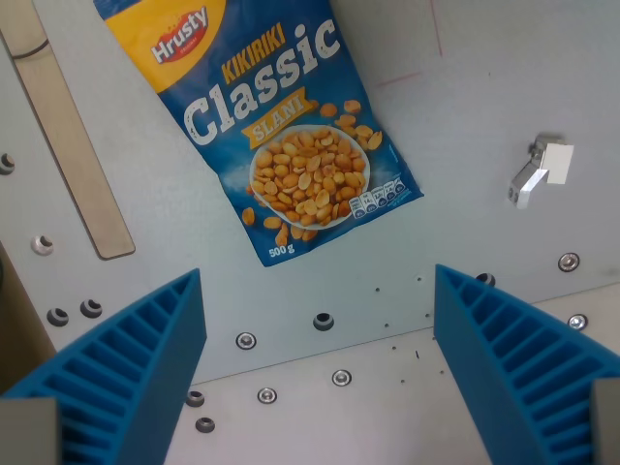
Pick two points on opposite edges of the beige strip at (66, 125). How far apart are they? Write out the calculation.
Physical size ≈ 3.0 cm
Opposite edges: (45, 135), (81, 120)
Apparent size = √((81 - 45)² + (135 - 120)²) = 39 px
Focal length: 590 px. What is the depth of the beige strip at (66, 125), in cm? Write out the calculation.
Depth = focal length × physical size / apparent size = 590 × 3.0 / 39 = 45.4 cm
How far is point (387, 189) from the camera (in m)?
0.440
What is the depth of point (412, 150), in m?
0.454
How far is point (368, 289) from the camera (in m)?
0.501
